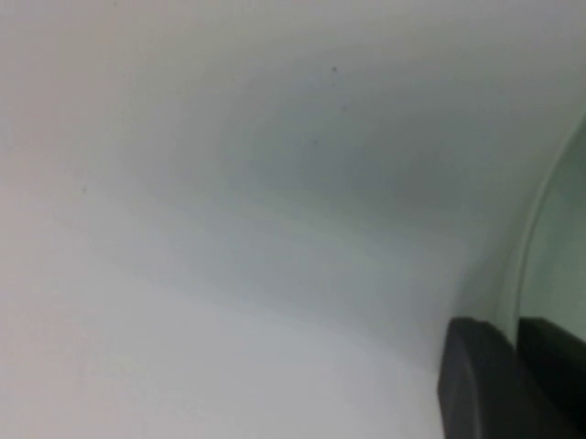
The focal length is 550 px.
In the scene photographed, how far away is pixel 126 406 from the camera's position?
12.9 cm

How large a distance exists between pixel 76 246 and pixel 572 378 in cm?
10.3

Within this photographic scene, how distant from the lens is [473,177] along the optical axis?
12.3 centimetres

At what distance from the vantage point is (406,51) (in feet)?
0.40

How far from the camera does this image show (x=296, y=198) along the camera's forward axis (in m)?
0.12

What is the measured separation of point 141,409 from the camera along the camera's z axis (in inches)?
5.07

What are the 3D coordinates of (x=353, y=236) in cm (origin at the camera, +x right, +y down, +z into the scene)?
(1.5, 0.2, 12.4)

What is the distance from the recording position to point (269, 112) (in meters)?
0.12

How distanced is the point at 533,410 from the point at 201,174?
81mm

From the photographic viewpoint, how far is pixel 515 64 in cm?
12.2

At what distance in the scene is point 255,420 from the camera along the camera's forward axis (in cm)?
12.8

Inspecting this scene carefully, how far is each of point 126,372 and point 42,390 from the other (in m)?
0.02

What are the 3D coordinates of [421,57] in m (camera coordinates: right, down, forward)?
(0.029, -0.037, 0.122)

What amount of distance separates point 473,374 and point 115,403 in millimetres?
82

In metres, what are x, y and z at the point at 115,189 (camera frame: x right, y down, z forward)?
(-0.039, -0.008, 0.126)

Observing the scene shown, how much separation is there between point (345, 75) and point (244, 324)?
0.06 meters

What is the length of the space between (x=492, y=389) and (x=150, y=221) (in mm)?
79

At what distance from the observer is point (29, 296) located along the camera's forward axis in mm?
128
